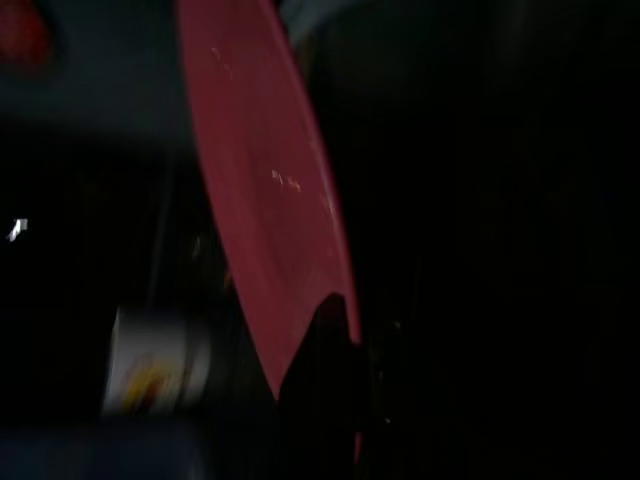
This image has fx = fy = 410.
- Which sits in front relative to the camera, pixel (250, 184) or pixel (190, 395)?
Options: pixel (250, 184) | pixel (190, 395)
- pixel (250, 184)
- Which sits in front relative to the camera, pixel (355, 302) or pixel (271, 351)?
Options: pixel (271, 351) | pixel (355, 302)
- pixel (355, 302)
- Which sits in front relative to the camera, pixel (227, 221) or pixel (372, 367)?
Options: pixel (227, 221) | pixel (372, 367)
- pixel (372, 367)
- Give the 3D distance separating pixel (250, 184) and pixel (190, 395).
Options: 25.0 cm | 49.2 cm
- 25.0 cm
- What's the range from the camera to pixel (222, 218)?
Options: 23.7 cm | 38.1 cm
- 23.7 cm
